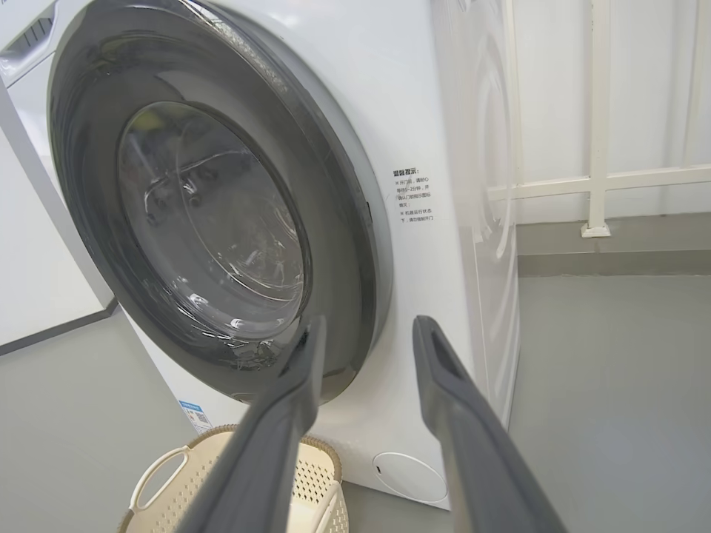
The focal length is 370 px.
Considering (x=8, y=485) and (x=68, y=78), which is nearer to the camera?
(x=68, y=78)

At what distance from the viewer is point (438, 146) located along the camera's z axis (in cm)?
26.4

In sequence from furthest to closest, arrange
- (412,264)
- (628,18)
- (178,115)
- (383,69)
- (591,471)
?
(628,18) → (591,471) → (178,115) → (412,264) → (383,69)

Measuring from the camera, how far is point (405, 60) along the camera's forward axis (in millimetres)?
246

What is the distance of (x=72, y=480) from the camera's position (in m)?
0.703

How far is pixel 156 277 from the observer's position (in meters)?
0.502

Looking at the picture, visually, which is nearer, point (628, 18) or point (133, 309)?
point (133, 309)

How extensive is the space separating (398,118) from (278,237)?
0.677ft

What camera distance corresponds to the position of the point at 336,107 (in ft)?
0.918

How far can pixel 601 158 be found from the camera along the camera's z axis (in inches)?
31.74

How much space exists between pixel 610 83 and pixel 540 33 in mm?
188

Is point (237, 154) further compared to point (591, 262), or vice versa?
point (591, 262)

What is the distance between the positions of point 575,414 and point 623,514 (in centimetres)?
16.2

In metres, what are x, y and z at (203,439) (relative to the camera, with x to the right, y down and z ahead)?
(-0.233, 0.265, 0.556)

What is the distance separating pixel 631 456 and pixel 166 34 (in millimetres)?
724

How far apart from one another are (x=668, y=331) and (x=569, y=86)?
54.7cm

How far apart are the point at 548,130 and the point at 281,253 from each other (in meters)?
0.740

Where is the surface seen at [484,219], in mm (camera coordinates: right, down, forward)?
(130, -48, 367)

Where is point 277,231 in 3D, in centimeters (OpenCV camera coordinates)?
(-8.8, -4.0, 41.4)

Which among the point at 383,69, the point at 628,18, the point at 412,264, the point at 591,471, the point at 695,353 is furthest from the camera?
the point at 628,18

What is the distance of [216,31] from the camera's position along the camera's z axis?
253mm

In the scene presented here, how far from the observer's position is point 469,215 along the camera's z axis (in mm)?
309

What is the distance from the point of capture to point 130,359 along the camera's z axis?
108.3 centimetres
